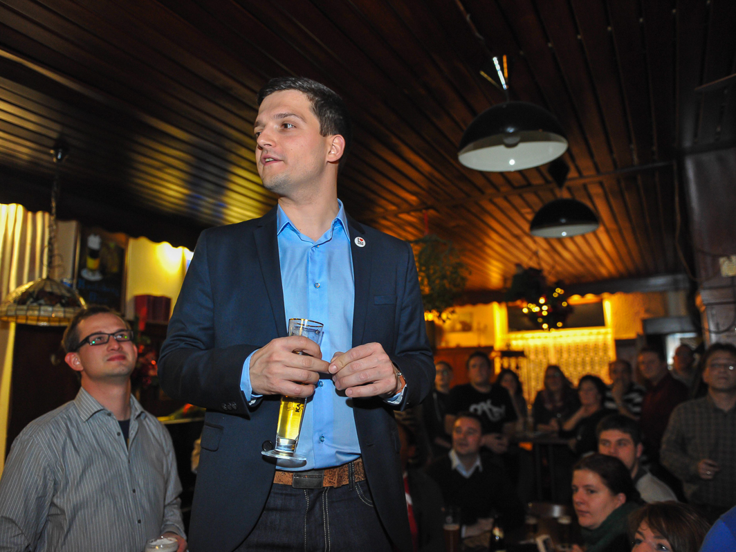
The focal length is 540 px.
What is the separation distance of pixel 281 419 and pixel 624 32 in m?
3.04

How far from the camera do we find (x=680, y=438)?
3526 mm

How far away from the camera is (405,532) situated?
3.74ft

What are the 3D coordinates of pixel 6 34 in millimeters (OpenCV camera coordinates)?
(-1949, -1303, 2888)

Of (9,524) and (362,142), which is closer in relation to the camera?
(9,524)

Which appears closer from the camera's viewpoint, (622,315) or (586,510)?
(586,510)

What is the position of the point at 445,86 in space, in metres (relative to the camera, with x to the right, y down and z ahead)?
(0.50, -1.23, 3.54)

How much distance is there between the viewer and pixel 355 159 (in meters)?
4.60

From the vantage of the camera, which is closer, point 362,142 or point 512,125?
point 512,125

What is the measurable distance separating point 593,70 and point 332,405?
123 inches

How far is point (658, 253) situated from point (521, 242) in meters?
2.37

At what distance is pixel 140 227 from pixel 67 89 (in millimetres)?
2665

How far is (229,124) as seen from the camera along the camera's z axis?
396 centimetres

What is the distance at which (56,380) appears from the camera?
497 centimetres

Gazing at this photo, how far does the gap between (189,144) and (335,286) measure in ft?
11.6

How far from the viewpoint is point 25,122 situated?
12.8 ft

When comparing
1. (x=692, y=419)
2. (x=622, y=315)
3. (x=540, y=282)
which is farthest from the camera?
(x=622, y=315)

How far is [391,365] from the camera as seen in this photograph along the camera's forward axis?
0.98 metres

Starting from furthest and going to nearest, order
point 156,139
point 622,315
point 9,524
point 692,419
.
point 622,315 → point 156,139 → point 692,419 → point 9,524

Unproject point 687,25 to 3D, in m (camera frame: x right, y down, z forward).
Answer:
(1.73, -1.35, 2.97)

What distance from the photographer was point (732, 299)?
14.0ft

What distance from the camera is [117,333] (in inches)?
96.0

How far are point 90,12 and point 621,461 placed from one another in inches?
137
